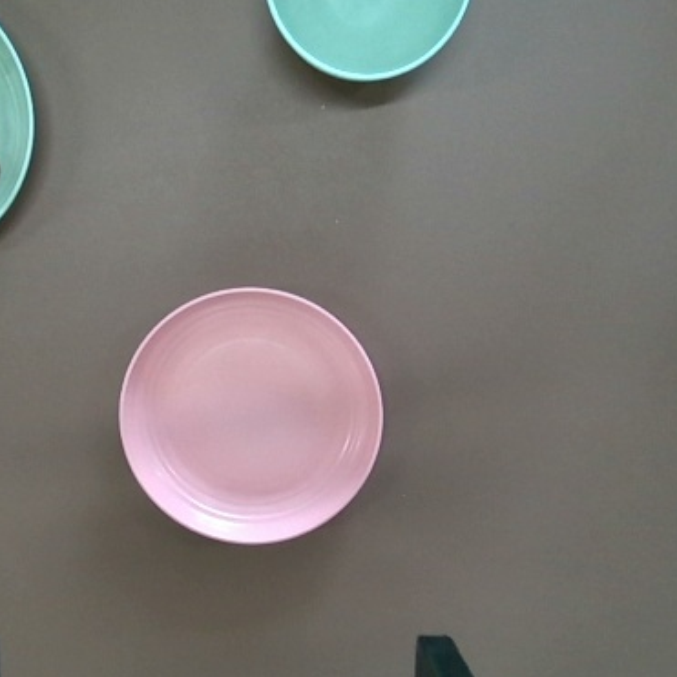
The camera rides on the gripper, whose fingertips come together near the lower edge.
**How much left-right adjustment before the fingers are lined up with the pink plate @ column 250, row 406?**
right 7 mm

**The pink plate — how far ahead of the fingertips along the approach axis?**
389 mm

